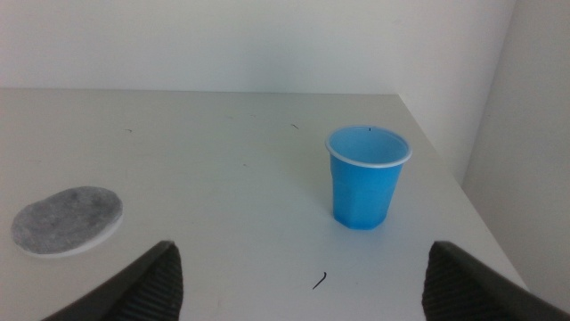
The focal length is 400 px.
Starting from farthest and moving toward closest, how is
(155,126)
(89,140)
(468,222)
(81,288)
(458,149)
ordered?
(458,149)
(155,126)
(89,140)
(468,222)
(81,288)

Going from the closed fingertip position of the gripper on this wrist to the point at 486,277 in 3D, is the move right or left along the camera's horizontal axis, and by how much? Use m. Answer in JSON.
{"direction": "right", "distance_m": 0.039}

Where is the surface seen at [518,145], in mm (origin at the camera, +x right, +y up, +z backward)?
(343, 21, -596)

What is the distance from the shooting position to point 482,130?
0.693m

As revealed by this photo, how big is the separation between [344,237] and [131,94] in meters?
0.432

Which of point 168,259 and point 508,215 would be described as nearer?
point 168,259

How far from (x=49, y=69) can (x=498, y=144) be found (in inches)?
27.96

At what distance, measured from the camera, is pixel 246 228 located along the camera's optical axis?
1.204ft

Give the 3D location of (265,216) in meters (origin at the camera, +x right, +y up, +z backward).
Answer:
(-0.018, -0.054, -0.383)

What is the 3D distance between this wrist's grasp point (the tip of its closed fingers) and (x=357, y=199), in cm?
23.5

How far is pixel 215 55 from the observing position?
2.020 ft

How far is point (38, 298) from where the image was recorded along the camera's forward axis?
0.964ft

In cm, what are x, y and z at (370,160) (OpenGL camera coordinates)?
(7.9, 0.0, -37.3)

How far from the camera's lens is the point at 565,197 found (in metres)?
0.501

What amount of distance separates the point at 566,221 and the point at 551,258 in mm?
59

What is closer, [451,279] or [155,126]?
[451,279]

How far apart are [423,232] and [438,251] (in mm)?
277

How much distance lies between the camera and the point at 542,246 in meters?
0.549

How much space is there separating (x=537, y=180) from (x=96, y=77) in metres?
0.661

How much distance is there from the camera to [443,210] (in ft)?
1.308

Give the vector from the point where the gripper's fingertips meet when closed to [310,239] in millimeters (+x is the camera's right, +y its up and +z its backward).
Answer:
(16, -39, -239)

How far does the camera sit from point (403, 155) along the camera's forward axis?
0.337 metres

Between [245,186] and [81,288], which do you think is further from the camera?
[245,186]

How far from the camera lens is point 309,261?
0.333 m

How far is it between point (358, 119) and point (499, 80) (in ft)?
0.823

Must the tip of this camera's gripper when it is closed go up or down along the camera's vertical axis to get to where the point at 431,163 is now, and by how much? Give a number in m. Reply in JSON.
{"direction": "up", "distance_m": 0.027}

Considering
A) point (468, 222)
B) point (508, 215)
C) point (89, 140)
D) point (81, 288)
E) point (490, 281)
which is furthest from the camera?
point (508, 215)
